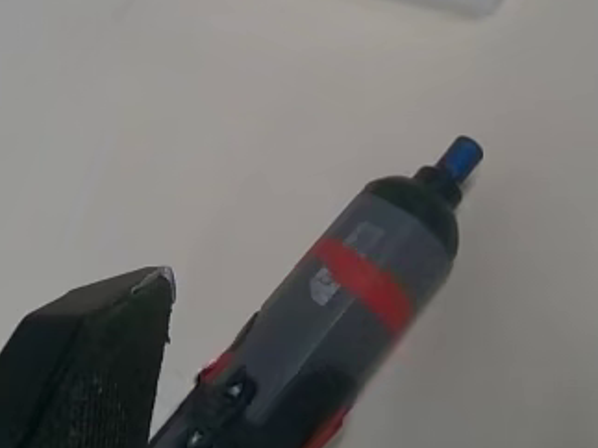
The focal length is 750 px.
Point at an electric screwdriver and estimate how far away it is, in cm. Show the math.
Position in the image: (276, 395)
Edge pixels: (226, 352), (330, 436)
Size in pixels = √((330 - 226)² + (436 - 352)²) = 134 px
Physical size ≈ 3.4 cm
Distance from the camera = focal length × physical size / size in pixels = 750 × 3.4 / 134 = 19.0 cm
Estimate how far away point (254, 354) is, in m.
0.185
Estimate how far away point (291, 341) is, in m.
0.186
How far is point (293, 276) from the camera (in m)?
0.199
